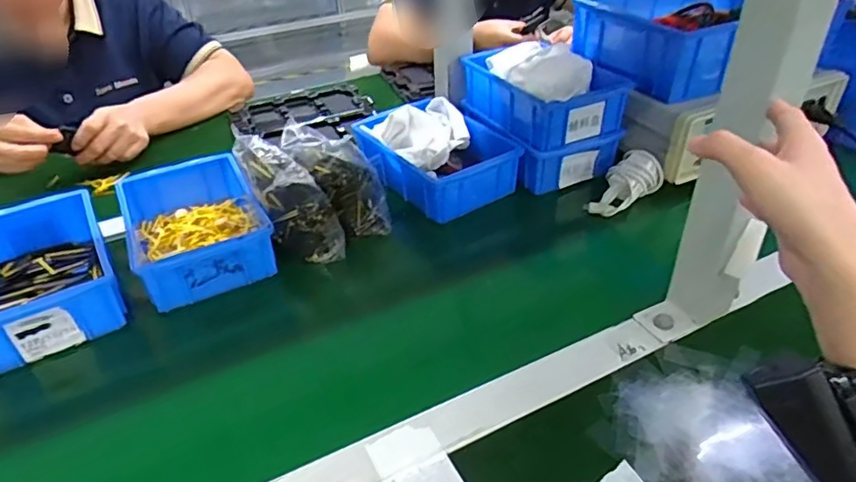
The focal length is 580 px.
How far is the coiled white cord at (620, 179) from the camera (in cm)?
70.8
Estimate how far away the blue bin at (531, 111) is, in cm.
77.7
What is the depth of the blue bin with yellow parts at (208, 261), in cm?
65.8
